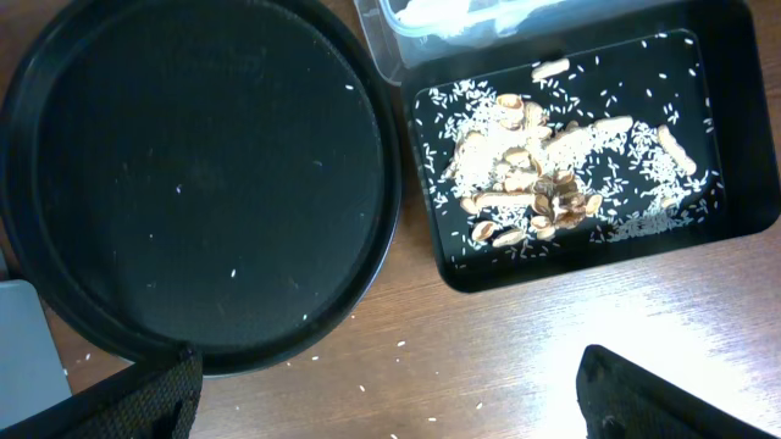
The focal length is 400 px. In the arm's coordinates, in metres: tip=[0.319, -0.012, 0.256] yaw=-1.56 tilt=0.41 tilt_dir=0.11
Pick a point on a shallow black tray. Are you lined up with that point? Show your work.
Shallow black tray: pixel (734, 122)
Going straight down, the gripper lands at: (401, 250)
Gap right in the image ≈ 0.274 m
Gap up in the image ≈ 0.111 m
Image right, in the arm's axes = (cos(yaw), sin(yaw)) = (cos(-1.56), sin(-1.56)) = (0.011, -1.000)
Image up, in the arm's axes = (-sin(yaw), cos(yaw)) = (1.000, 0.011)
Move = gap right × image right + gap up × image up = 0.274 × (0.011, -1.000) + 0.111 × (1.000, 0.011) = (0.114, -0.273) m
New position = tip + move = (0.319, -0.012) + (0.114, -0.273) = (0.433, -0.285) m
Distance to move = √(0.114² + (-0.273)²) = 0.296 m
Lined up (within 0.02 m)? 0.296 ≥ 0.02, so no
